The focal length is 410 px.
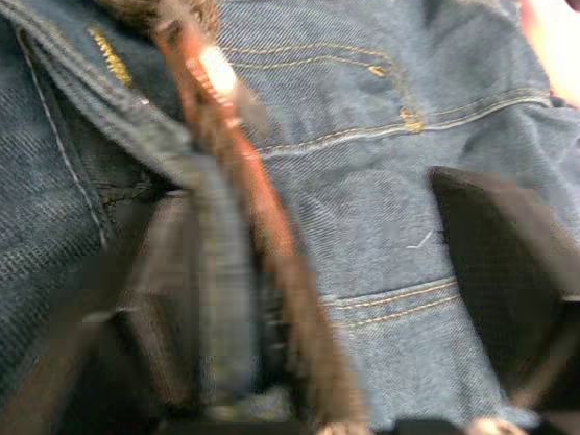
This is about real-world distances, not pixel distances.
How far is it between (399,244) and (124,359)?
0.130 meters

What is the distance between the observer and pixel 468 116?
0.230 metres

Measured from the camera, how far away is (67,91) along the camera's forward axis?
0.327 ft

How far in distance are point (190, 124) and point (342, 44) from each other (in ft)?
0.383

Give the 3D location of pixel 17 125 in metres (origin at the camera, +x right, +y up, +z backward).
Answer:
(-0.071, 0.024, -0.103)

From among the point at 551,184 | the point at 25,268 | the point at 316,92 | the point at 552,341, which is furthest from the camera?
the point at 551,184

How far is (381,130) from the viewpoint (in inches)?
7.45

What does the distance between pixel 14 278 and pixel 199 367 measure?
48mm

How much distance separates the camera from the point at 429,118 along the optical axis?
0.217 meters

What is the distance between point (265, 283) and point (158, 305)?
0.130ft

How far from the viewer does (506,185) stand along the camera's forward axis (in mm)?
82

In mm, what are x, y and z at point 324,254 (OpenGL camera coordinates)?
(12, -13, -148)

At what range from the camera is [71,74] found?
98mm

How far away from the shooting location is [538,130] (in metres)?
0.230

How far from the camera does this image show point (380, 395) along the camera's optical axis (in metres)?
0.149

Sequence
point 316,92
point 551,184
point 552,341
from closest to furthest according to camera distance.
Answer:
1. point 552,341
2. point 316,92
3. point 551,184

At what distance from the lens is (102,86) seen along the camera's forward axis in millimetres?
96

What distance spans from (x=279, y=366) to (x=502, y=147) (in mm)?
189

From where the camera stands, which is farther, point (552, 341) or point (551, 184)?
point (551, 184)

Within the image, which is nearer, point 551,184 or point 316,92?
point 316,92

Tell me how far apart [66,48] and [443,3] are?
0.230m

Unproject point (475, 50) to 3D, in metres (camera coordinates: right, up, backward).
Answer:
(0.110, 0.099, -0.239)

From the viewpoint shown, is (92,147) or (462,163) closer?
(92,147)
